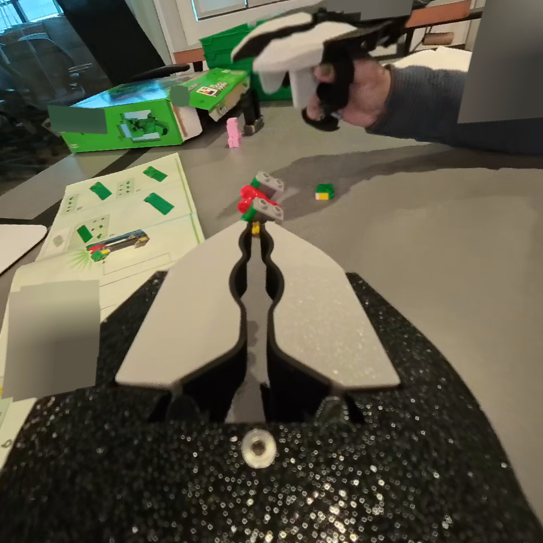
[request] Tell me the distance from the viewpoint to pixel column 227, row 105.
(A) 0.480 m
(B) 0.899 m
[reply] (A)
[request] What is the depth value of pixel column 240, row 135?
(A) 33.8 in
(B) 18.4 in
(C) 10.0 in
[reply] (B)
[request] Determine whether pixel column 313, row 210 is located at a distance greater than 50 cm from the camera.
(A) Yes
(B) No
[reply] (B)
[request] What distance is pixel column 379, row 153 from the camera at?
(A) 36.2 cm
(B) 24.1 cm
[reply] (A)
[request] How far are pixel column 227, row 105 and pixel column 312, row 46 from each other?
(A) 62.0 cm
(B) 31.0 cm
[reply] (B)
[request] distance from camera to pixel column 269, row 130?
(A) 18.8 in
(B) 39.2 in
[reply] (A)
